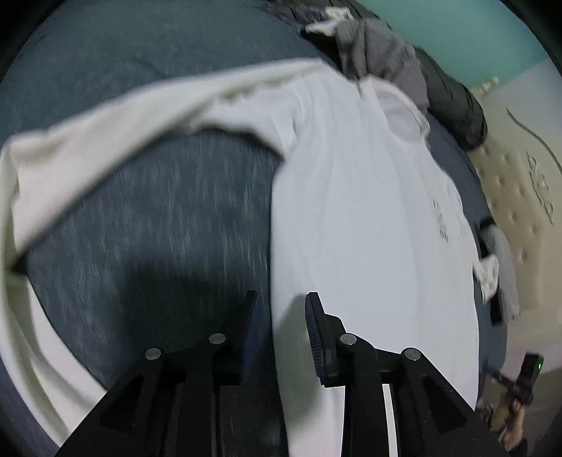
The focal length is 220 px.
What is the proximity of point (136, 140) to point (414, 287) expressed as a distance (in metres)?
0.222

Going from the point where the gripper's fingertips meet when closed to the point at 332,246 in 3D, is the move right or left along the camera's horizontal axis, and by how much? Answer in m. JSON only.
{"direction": "right", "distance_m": 0.032}

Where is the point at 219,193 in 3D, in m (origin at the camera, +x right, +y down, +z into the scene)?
(-0.035, -0.025, 0.116)

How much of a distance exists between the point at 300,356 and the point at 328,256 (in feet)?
0.205

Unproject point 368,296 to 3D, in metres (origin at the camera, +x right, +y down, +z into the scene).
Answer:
(0.060, 0.040, 0.137)

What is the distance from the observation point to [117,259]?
81 millimetres

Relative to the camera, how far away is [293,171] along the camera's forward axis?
143 mm

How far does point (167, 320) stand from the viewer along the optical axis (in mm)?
87

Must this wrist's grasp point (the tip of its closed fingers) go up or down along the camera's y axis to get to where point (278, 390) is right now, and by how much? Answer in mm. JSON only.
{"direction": "down", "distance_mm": 49}

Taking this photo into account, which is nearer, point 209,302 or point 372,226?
point 209,302

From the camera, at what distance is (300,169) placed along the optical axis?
0.478 feet

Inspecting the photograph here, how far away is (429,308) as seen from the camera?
14.8 centimetres

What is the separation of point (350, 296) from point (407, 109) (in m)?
0.340

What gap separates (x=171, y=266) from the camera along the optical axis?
0.094 meters

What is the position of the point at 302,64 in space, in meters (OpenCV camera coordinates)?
(0.024, -0.203, 0.194)

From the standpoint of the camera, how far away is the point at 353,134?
19.0 cm

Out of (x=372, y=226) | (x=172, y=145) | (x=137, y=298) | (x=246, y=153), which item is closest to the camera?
(x=137, y=298)

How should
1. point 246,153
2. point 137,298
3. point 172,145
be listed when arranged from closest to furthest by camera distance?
point 137,298 → point 172,145 → point 246,153

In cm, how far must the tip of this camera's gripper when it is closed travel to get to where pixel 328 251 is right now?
3.9

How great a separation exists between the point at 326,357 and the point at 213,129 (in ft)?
0.464

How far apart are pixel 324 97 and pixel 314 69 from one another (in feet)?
0.209

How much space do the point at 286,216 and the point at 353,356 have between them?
0.086 meters

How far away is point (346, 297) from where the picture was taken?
0.131 metres

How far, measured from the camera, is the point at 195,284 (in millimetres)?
98

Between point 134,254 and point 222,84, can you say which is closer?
point 134,254

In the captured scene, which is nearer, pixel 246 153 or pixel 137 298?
pixel 137 298

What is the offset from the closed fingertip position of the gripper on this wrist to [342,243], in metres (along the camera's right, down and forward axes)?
(0.040, -0.031, 0.010)
